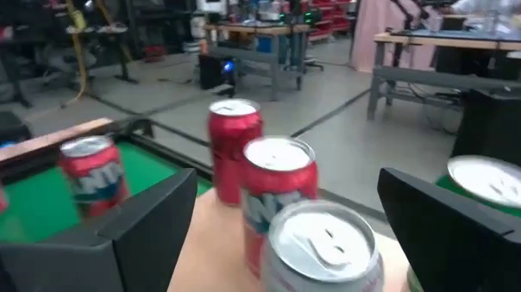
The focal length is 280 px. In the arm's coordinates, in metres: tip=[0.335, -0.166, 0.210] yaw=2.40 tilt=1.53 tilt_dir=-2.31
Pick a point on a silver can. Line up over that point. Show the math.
Silver can: at (322, 257)
Where the gripper would land: (293, 271)
Error right in the picture ≈ 0.014 m
Error up in the picture ≈ 0.007 m
Picture right, in the arm's axes = (cos(yaw), sin(yaw)) = (cos(2.40), sin(2.40)) = (-0.737, 0.675)
Picture up, in the arm's axes = (-sin(yaw), cos(yaw)) = (-0.675, -0.737)
Move = error right · picture right + error up · picture up = 0.014 · (-0.737, 0.675) + 0.007 · (-0.675, -0.737) = (-0.015, 0.004) m
Target = tip + move = (0.335, -0.166) + (-0.015, 0.004) = (0.320, -0.162) m
Length of the move = √((-0.015)² + 0.004²) = 0.016 m
Lined up before the move (within 0.02 m)? 0.016 < 0.02, so yes
